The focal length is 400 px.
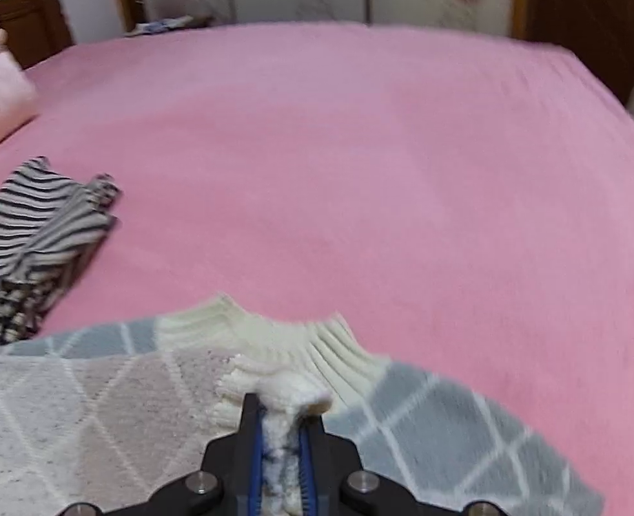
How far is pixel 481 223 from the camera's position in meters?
0.390

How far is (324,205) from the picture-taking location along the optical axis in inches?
16.44

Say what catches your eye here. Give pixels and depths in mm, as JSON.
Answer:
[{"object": "ribbed collar", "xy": [297, 341], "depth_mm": 292}, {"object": "folded striped garment", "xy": [19, 257], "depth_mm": 317}, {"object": "sweater", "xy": [84, 425], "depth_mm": 213}]

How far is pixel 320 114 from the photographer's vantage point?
598 mm

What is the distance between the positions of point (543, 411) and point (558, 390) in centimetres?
2.4

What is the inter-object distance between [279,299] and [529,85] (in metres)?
0.771

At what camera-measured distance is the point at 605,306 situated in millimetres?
303

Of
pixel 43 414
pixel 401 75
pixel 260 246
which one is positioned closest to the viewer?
pixel 43 414

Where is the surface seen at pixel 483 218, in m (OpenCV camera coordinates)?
(0.177, -0.045, 0.395)

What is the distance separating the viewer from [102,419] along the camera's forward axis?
0.700 feet

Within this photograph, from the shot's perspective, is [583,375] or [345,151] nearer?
[583,375]

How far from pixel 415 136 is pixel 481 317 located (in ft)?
1.037

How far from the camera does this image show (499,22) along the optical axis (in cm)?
150.7

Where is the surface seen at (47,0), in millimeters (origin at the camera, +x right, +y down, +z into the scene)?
(-1120, -1187, 1156)

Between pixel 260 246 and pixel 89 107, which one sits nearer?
pixel 260 246

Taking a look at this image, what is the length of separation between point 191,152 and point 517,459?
531 millimetres

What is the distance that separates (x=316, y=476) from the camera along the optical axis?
0.079 metres

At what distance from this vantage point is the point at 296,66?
2.667 feet
